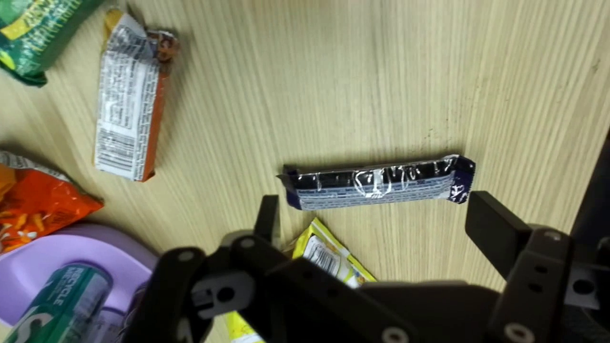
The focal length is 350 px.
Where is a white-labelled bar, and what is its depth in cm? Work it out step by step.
Position in the image: (125, 105)
Opposite edges: (125, 178), (143, 26)
Size in the image = √((143 - 125)² + (178 - 26)²) = 153 px
True size ≈ 11.4 cm
Distance from the camera = focal length · true size / size in the image = 350 · 11.4 / 153 = 26.1 cm
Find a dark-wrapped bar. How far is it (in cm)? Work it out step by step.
Position in the image: (376, 185)
Opposite edges: (284, 186), (473, 178)
Size in the image = √((473 - 284)² + (186 - 178)²) = 189 px
True size ≈ 15.5 cm
Distance from the camera = focal length · true size / size in the image = 350 · 15.5 / 189 = 28.7 cm
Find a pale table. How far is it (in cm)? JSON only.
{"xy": [333, 95], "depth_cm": 26.5}
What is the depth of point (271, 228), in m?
0.13
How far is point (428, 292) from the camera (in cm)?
9.4
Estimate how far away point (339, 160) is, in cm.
29.8
